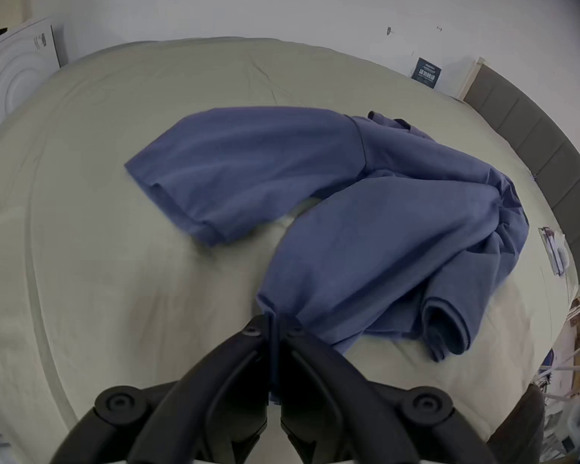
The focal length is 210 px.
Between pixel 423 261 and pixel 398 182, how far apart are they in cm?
6.2

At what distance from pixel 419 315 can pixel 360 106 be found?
31.7cm

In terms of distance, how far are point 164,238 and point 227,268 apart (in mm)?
49

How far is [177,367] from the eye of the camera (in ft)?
0.303

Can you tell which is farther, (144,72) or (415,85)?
(415,85)

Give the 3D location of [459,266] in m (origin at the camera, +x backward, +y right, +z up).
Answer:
(-0.124, 0.124, -0.026)

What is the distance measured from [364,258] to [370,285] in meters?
0.018

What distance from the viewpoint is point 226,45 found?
0.431 metres

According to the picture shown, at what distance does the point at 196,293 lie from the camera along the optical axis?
0.383ft

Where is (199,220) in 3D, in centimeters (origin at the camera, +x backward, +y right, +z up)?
(-14.0, -6.3, 0.8)

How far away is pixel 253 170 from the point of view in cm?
15.4

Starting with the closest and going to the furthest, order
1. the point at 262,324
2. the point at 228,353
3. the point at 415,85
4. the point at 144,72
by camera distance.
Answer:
the point at 228,353
the point at 262,324
the point at 144,72
the point at 415,85

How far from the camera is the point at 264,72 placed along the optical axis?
0.313 meters

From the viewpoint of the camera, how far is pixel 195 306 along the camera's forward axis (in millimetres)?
113

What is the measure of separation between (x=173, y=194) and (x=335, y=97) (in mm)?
293

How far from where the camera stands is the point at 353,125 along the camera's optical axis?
0.549ft

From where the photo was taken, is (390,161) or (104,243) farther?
(390,161)

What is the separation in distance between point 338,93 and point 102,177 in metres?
0.360

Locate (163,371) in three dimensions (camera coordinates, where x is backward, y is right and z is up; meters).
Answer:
(-0.089, -0.068, -0.079)

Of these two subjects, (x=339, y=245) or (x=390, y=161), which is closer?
(x=339, y=245)

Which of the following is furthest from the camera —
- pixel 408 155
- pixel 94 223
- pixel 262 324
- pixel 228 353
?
pixel 408 155

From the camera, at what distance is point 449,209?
0.466ft

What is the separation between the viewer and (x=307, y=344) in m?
0.078
